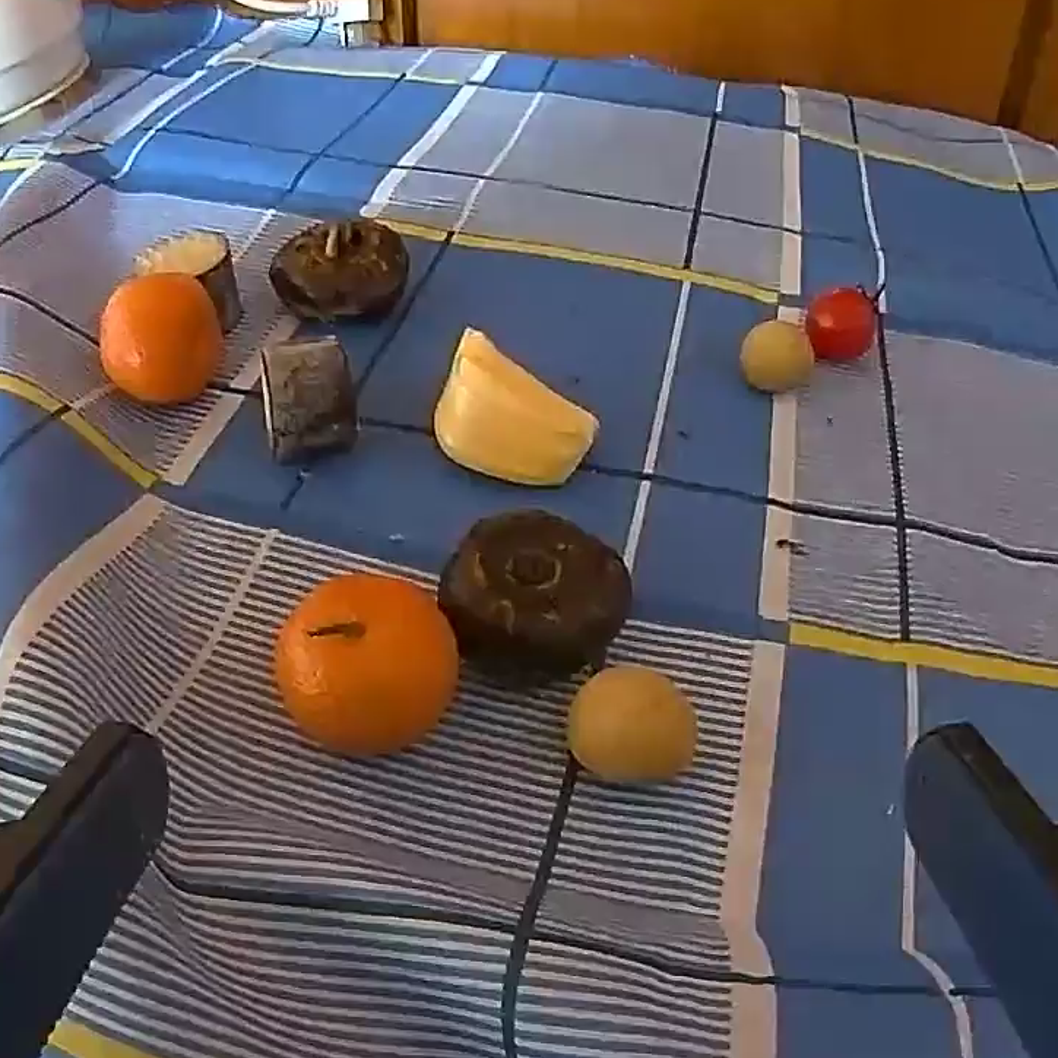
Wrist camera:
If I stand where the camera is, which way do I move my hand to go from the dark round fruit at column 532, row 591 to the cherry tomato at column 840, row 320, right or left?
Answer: right
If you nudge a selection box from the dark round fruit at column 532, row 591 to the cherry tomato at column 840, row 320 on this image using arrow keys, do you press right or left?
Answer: right
